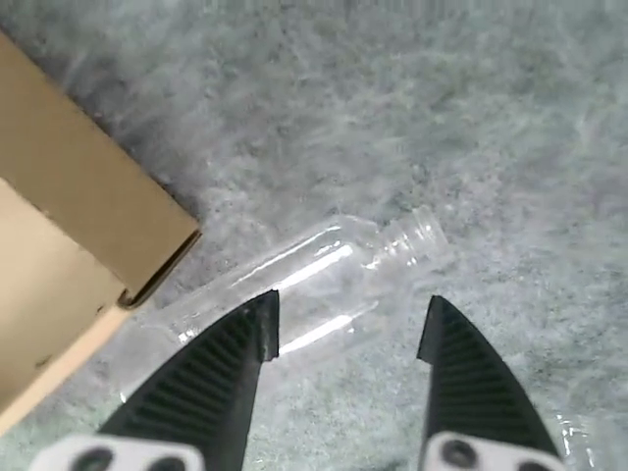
Input: Which is closer to the camera if you compare pixel <521, 298> and pixel <482, 78>? Answer in a sentence.
Output: Between pixel <521, 298> and pixel <482, 78>, the one closer to the camera is pixel <482, 78>.
Input: From the camera, how far is pixel <498, 386>? Report lengths in mm. Answer in a sentence.
Output: The camera is separated from pixel <498, 386> by 94 millimetres.
Input: Which sits further from the lens, pixel <450, 57> or pixel <557, 278>? Answer in a sentence.
Output: Of pixel <557, 278> and pixel <450, 57>, the one sitting further away is pixel <557, 278>.
Input: How far does the camera sit from pixel <207, 127>? Report lengths in mm. Answer in a sentence.
Output: The estimated depth of pixel <207, 127> from the camera is 141 millimetres.
Input: How far does pixel <426, 253> lie from the point of view of this shot? Report lengths in mm. Answer in a sentence.
Output: From the viewpoint of this photo, pixel <426, 253> is 152 millimetres away.
